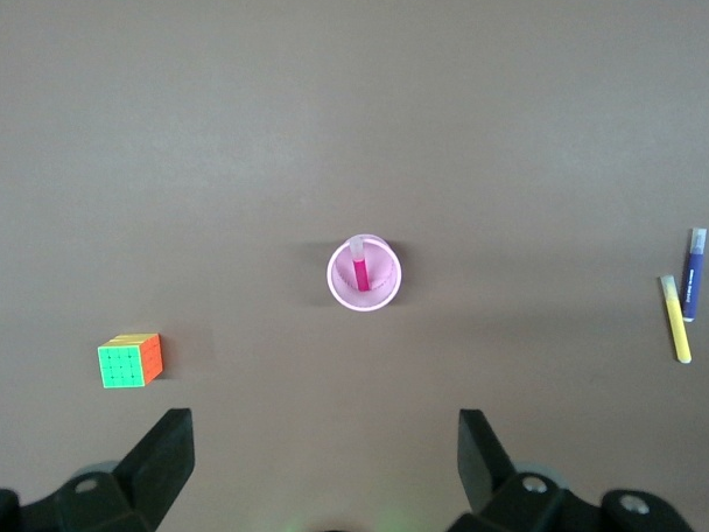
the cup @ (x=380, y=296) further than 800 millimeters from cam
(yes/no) No
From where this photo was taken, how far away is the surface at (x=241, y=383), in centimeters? 68.2 centimeters
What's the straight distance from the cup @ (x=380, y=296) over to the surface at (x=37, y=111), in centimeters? 55.1 centimeters
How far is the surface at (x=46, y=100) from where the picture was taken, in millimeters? 634 millimeters
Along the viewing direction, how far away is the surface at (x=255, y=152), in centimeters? 63.1 centimeters
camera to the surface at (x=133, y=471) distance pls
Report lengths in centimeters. 11.5 centimeters
